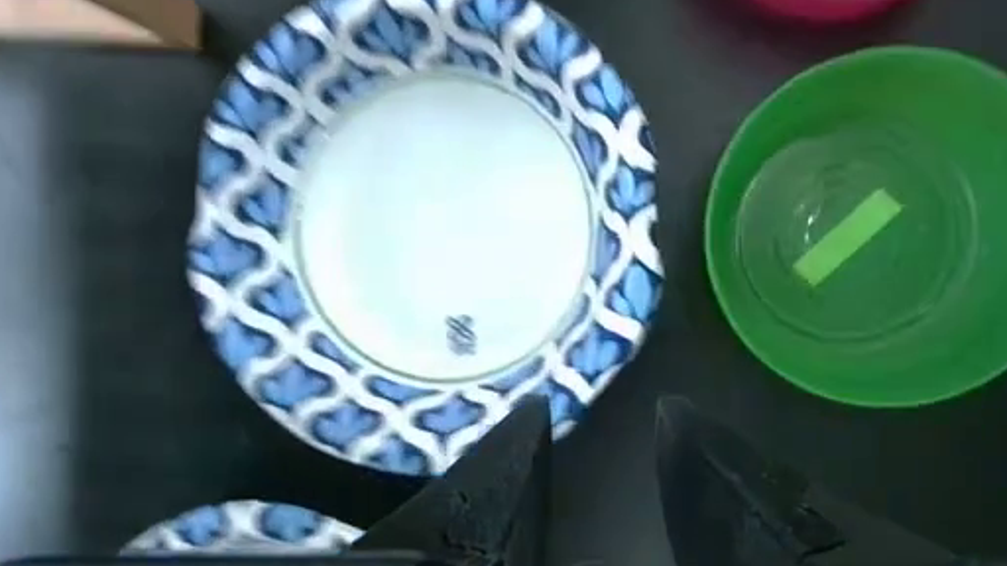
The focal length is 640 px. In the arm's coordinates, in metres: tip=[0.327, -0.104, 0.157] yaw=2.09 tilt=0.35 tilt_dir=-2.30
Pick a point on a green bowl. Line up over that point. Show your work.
Green bowl: pixel (895, 228)
Spot straight below the gripper: (615, 362)
Gap right in the picture ≈ 0.108 m
Gap up in the picture ≈ 0.049 m
Picture right, in the arm's axes = (cos(yaw), sin(yaw)) = (cos(2.09), sin(2.09)) = (-0.496, 0.868)
Picture up, in the arm's axes = (-sin(yaw), cos(yaw)) = (-0.868, -0.496)
Move = gap right * picture right + gap up * picture up = 0.108 * (-0.496, 0.868) + 0.049 * (-0.868, -0.496) = (-0.096, 0.069) m
Target = tip + move = (0.327, -0.104) + (-0.096, 0.069) = (0.231, -0.035) m
Length of the move = sqrt((-0.096)^2 + 0.069^2) = 0.118 m
Lined up before the move (within 0.02 m)? 0.118 >= 0.02, so no
